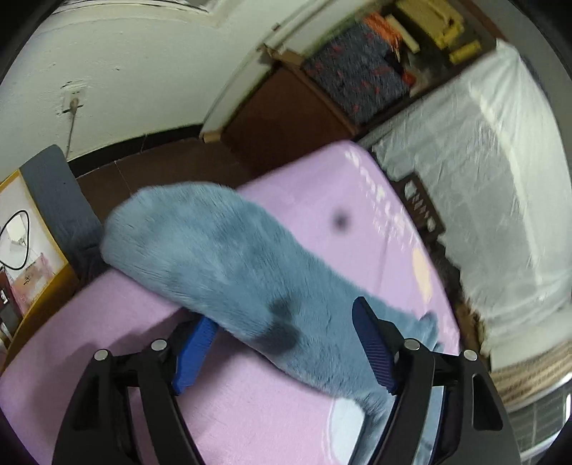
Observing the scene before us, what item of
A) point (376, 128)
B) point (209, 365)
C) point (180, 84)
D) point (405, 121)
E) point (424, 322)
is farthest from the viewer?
point (376, 128)

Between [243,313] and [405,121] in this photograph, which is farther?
[405,121]

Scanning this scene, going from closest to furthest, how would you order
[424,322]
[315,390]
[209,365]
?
[209,365]
[315,390]
[424,322]

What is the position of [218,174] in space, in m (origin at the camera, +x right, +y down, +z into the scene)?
(-0.398, -0.394, 1.185)

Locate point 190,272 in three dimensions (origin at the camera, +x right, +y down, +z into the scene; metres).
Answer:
(-0.054, 0.016, 0.113)

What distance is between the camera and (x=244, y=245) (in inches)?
5.64

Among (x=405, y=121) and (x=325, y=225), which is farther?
(x=405, y=121)

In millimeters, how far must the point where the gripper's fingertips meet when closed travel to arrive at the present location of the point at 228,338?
51

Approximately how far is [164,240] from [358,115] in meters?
1.263

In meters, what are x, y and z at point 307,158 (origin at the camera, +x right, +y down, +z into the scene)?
(0.033, -0.134, 0.333)

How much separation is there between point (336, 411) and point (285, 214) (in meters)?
0.212

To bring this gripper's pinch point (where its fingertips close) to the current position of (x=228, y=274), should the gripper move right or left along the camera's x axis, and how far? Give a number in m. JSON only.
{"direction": "left", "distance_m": 0.036}

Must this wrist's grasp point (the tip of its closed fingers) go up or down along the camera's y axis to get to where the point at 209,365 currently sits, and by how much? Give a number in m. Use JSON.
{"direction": "down", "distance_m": 0.044}

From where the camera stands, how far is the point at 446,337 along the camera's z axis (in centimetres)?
56.7

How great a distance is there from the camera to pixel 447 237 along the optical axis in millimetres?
994

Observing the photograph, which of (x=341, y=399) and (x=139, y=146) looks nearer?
(x=341, y=399)

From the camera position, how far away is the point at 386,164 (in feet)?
3.139

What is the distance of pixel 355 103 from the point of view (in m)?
1.009

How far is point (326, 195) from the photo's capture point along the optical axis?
0.315 m

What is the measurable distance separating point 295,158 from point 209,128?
57.8 centimetres

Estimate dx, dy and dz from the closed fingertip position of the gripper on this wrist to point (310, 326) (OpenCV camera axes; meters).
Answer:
(0.018, 0.026, 0.023)

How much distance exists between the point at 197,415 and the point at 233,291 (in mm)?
87

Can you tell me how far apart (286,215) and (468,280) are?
55.76 inches

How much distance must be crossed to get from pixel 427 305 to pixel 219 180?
45.17 inches

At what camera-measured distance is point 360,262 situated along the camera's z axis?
30.4cm

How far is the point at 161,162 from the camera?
0.951m

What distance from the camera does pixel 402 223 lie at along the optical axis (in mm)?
533
